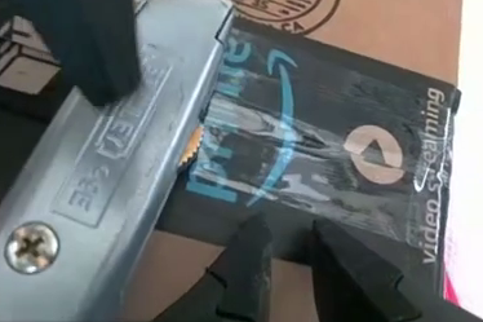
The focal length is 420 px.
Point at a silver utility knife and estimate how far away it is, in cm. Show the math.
Pixel: (74, 220)
Opposite edges: (43, 136), (163, 203)
Span in the image = √((163 − 43)² + (203 − 136)²) = 137 px
Actual span ≈ 2.9 cm
Depth = focal length × actual span / span in the image = 420 × 2.9 / 137 = 8.9 cm
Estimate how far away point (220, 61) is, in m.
0.11
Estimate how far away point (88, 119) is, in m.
0.09
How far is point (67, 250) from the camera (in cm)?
8.2
